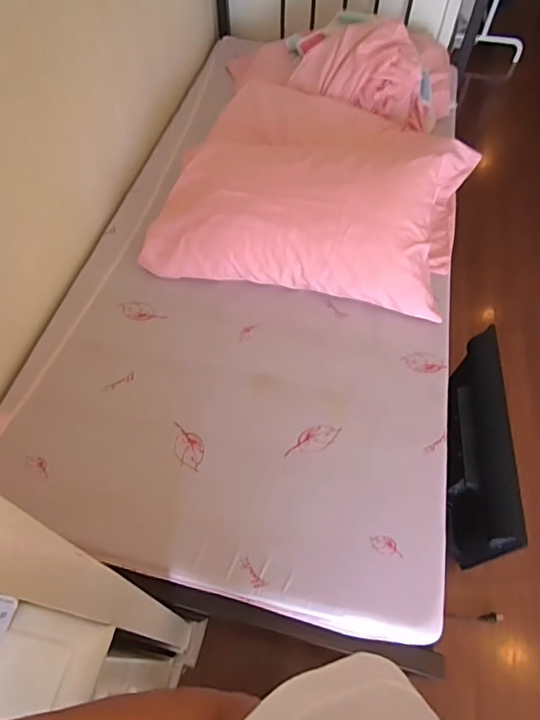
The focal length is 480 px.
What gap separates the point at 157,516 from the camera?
0.915 metres

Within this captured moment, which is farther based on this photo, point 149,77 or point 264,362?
point 149,77

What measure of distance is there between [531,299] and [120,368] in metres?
1.381

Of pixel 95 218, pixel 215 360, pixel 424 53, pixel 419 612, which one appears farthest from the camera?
pixel 424 53

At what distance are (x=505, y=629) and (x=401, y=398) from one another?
677 millimetres

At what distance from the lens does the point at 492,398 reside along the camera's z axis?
1166mm

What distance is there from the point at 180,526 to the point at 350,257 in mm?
669

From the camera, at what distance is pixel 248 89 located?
134.0 cm

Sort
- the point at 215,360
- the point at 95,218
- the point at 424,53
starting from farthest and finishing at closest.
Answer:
the point at 424,53
the point at 95,218
the point at 215,360

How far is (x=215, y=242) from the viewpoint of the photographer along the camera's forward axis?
1108 millimetres

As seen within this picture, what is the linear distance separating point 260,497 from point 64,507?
1.228 ft

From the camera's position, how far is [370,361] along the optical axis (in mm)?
1074

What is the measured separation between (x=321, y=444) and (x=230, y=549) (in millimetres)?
265

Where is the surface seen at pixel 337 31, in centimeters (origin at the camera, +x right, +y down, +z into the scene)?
(19.7, -96.3, 137.9)

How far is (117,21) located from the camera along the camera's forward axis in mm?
1134

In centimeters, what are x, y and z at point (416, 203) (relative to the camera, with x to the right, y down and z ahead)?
(33.8, -36.3, 110.4)

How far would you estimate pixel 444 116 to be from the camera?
1.492 meters

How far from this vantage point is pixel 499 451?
108.5cm

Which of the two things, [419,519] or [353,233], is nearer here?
[419,519]

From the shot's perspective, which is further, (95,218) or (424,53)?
(424,53)

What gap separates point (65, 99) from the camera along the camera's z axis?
1029 mm

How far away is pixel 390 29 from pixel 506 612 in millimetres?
1579

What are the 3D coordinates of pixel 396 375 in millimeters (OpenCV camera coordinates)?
(276, 33, 1055)
